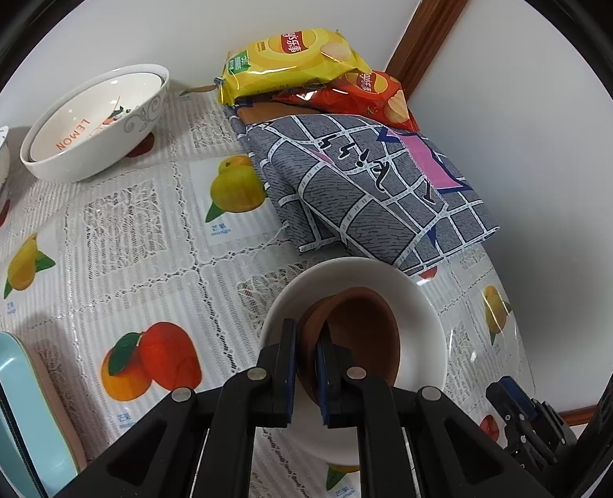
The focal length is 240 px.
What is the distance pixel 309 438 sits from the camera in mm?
97

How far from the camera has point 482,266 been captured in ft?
0.887

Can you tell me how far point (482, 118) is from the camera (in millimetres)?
315

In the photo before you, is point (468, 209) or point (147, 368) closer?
point (147, 368)

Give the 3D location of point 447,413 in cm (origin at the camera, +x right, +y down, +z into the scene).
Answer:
(4.2, 4.8, 5.1)

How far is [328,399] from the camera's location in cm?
6.6

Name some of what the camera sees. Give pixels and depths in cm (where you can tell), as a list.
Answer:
- white bowl (423,326): 14.6 cm
- folded grey cloth (367,188)
- patterned bowl (98,120)
- brown bowl (359,330): 13.4 cm

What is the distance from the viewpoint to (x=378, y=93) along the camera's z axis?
27.6 cm

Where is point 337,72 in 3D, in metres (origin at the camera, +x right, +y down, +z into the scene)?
(0.037, -0.211, 0.234)

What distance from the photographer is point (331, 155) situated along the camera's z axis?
0.717ft

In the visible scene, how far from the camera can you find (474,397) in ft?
0.594

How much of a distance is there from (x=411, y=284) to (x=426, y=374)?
0.063 m

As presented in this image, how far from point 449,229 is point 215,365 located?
0.876 feet

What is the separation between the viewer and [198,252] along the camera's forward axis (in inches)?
7.04

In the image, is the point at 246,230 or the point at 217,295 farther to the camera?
the point at 246,230

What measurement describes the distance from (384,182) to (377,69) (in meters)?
0.376

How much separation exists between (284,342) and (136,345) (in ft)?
0.405
